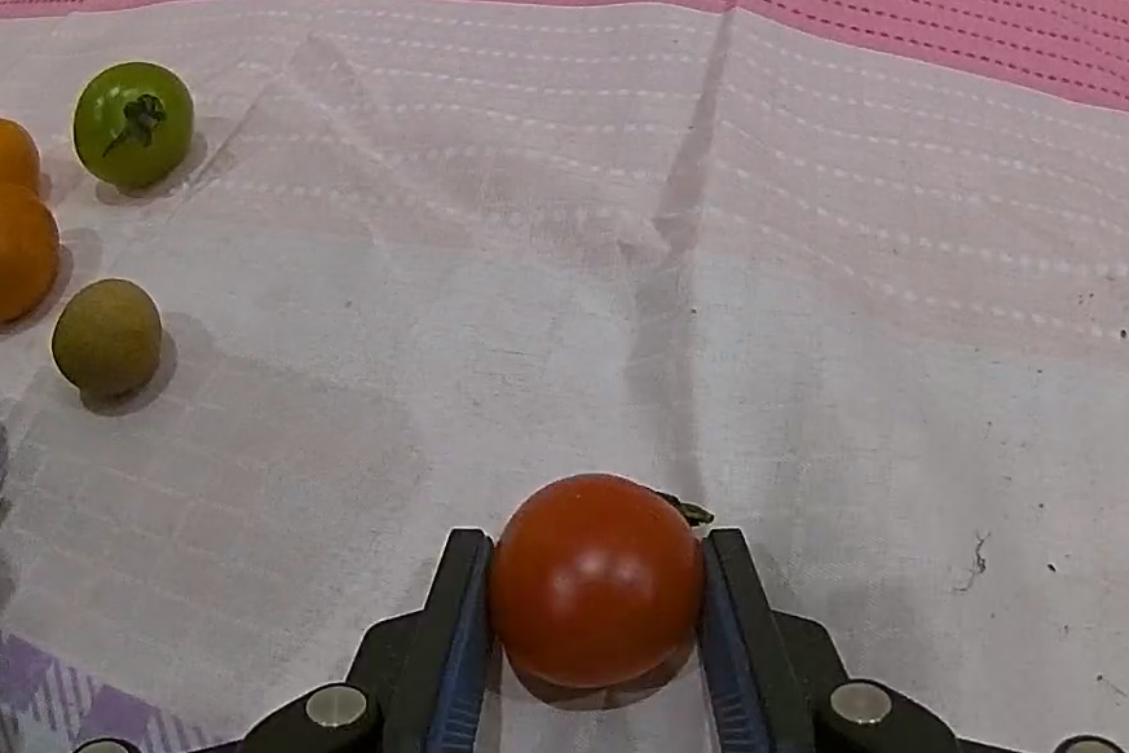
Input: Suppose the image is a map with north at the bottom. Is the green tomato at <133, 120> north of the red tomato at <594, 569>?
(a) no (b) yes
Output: a
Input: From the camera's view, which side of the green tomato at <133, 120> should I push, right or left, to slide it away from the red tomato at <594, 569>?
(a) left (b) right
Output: b
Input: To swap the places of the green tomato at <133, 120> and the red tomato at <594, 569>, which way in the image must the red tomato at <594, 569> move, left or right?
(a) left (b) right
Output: a
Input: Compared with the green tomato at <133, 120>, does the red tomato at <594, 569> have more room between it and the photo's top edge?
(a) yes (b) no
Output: a
